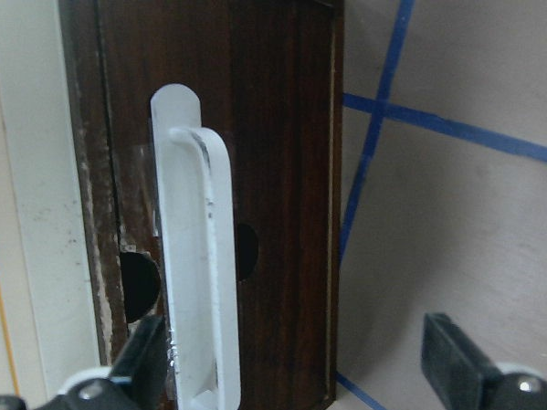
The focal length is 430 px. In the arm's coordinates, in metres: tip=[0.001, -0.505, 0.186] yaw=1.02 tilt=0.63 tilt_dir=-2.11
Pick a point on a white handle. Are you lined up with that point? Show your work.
White handle: pixel (193, 164)
Going straight down, the gripper lands at: (435, 227)
Offset right in the picture ≈ -0.075 m
Offset up in the picture ≈ 0.053 m
Picture right, in the arm's axes = (cos(yaw), sin(yaw)) = (cos(1.02), sin(1.02)) = (0.523, 0.852)
Picture up, in the arm's axes = (-sin(yaw), cos(yaw)) = (-0.852, 0.523)
Move = offset right × picture right + offset up × picture up = -0.075 × (0.523, 0.852) + 0.053 × (-0.852, 0.523) = (-0.084, -0.036) m
Target = tip + move = (0.001, -0.505) + (-0.084, -0.036) = (-0.083, -0.541) m
Length of the move = √((-0.084)² + (-0.036)²) = 0.091 m
Lined up (within 0.02 m)? 0.091 ≥ 0.02, so no
